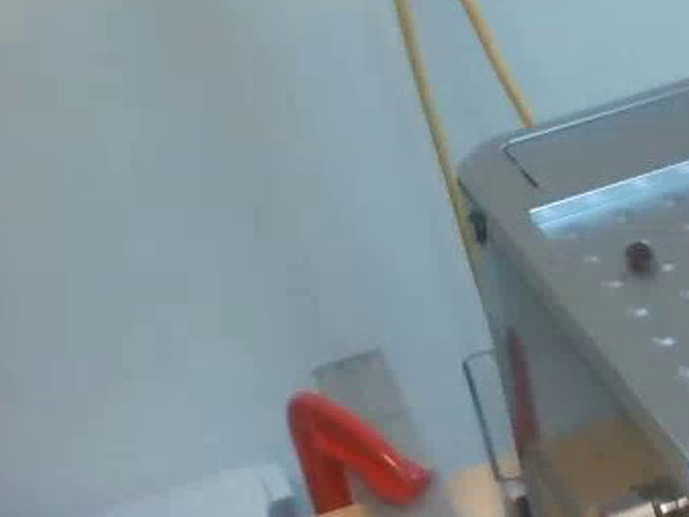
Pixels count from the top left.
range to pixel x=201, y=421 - 37.6 inches
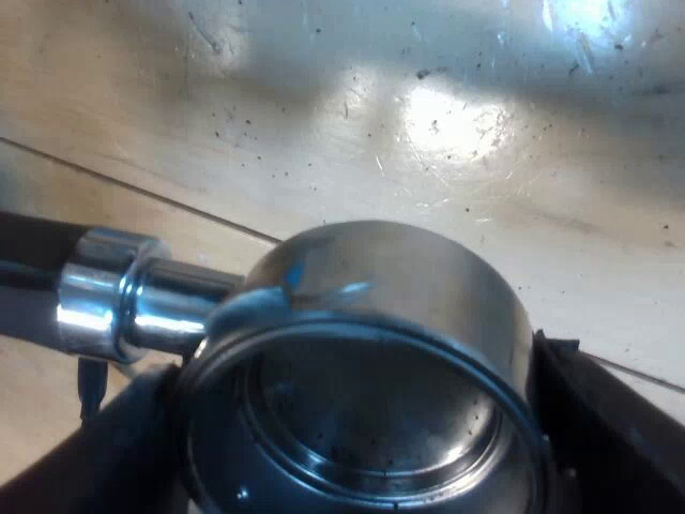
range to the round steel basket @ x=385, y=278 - 4.0 inches
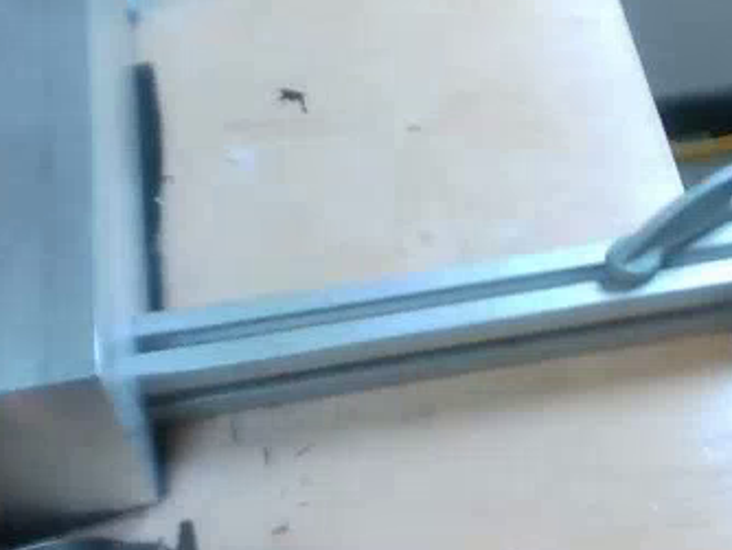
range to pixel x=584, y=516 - 18.3 inches
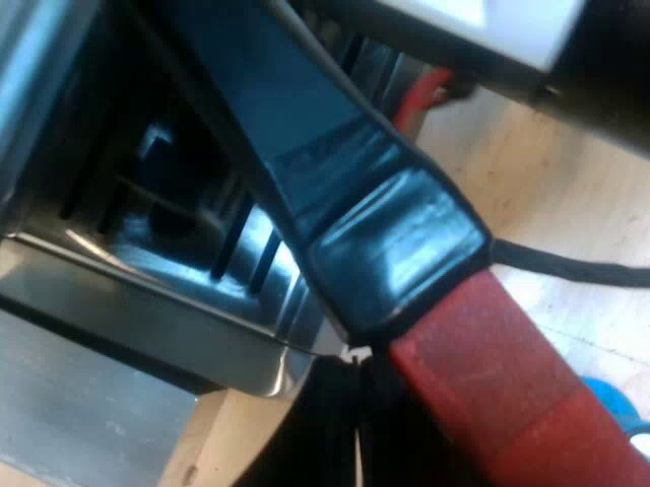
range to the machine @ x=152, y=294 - 9.1 inches
